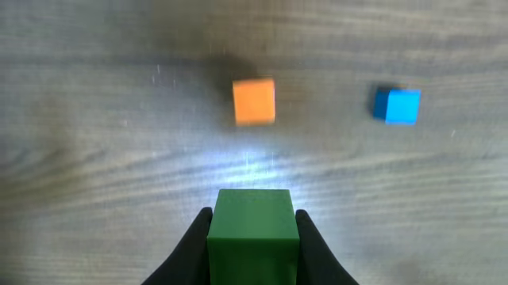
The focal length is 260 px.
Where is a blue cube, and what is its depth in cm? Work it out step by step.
Position in the image: (398, 102)
Opposite edges: (396, 123), (398, 89)
Size in the image = √((398 - 396)² + (123 - 89)²) = 34 px
Actual size ≈ 2.9 cm
Depth = focal length × actual size / size in the image = 260 × 2.9 / 34 = 22.2 cm
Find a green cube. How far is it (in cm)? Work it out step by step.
Position in the image: (252, 241)
Opposite edges: (207, 237), (298, 237)
Size in the image = 298 - 207 = 91 px
Actual size ≈ 2.6 cm
Depth = focal length × actual size / size in the image = 260 × 2.6 / 91 = 7.4 cm
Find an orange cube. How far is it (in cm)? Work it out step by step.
Position in the image: (252, 91)
Opposite edges: (253, 79), (256, 123)
Size in the image = √((256 - 253)² + (123 - 79)²) = 44 px
Actual size ≈ 3.1 cm
Depth = focal length × actual size / size in the image = 260 × 3.1 / 44 = 18.3 cm
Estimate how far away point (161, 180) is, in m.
0.267
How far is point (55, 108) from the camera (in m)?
0.256
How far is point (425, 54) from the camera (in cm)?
23.6
